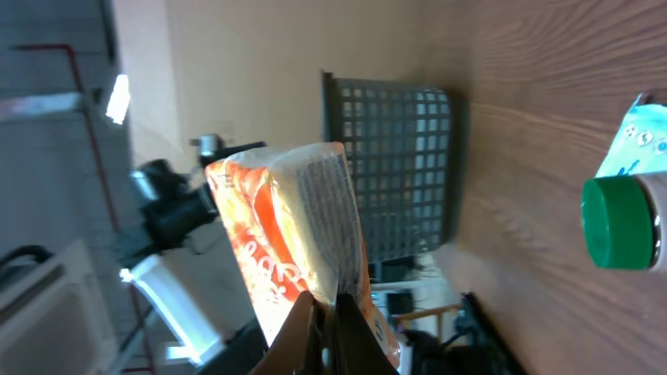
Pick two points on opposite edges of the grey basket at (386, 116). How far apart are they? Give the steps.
Physical span ≈ 37.0 cm
Edges: (387, 82), (387, 259)
Apparent span = 259 − 82 = 177 px
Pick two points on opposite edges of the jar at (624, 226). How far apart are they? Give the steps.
Physical span ≈ 6.1 cm
Edges: (624, 176), (624, 268)
Apparent span = 268 − 176 = 92 px
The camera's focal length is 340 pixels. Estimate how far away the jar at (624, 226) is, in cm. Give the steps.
Distance from the camera = focal length × physical span / apparent span = 340 × 6.1 / 92 = 22.5 cm
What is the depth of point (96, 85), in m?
2.628
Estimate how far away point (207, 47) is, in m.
0.912
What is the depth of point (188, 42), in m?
0.908
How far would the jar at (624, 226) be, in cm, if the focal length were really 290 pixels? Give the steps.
Distance from the camera = focal length × physical span / apparent span = 290 × 6.1 / 92 = 19.2 cm
